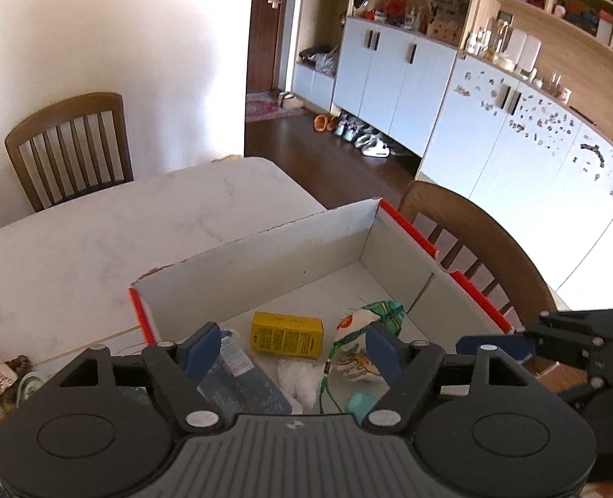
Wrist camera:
Estimate depth: the surface at (381, 194). 1.92 m
distance from camera to the surface at (422, 25)? 1.71 m
Can you measure the surface at (507, 85) to the surface at (381, 194)? 1.06 m
please estimate depth for the surface at (507, 85) 1.23 m
How far into the scene is the surface at (276, 67), counting from the camera? 2.71 m
In terms of distance to the camera, which is greater: the surface at (352, 230) or the surface at (223, 391)? The surface at (352, 230)
What distance is the surface at (57, 151) from the camera at? 0.79 m
